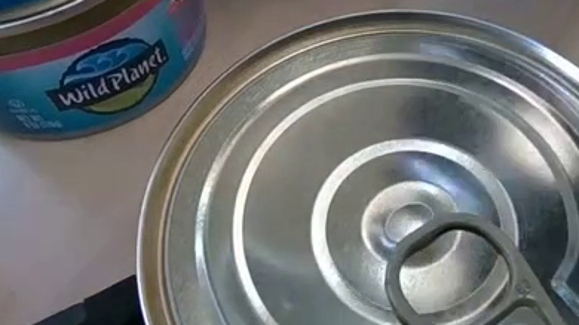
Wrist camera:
The camera is separated from the spot at [58, 60] by 12.2 cm.
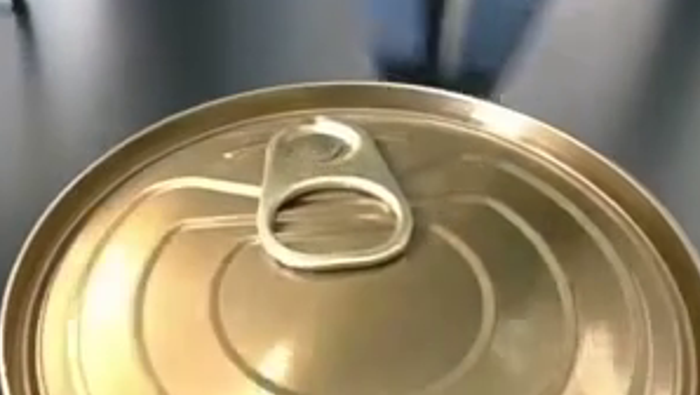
The camera is separated from the spot at [59, 325] by 8.9 cm.
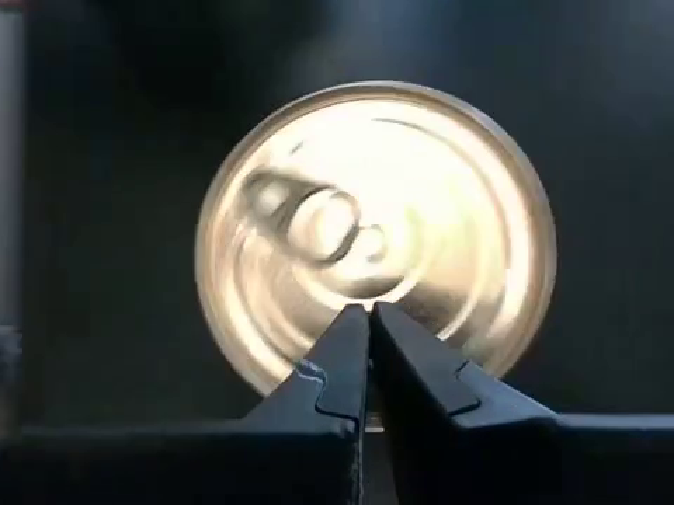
The camera is separated from the spot at [663, 317] by 15.1 cm.
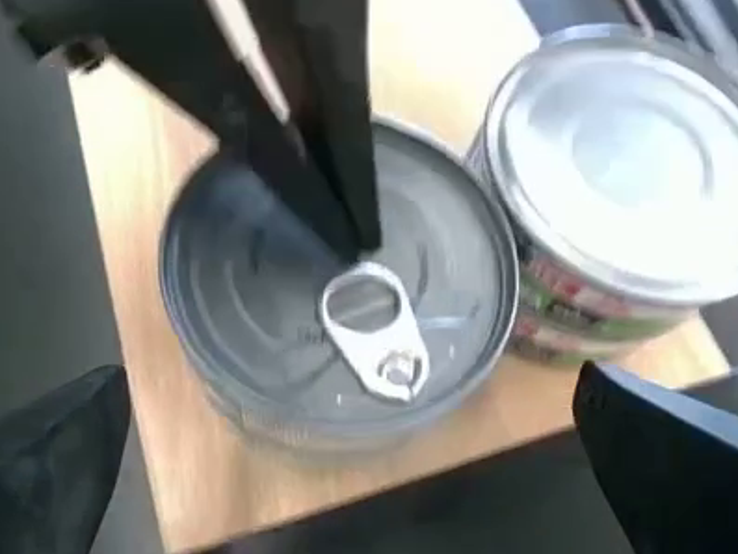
The camera is separated from the spot at [238, 385] by 13.1 cm.
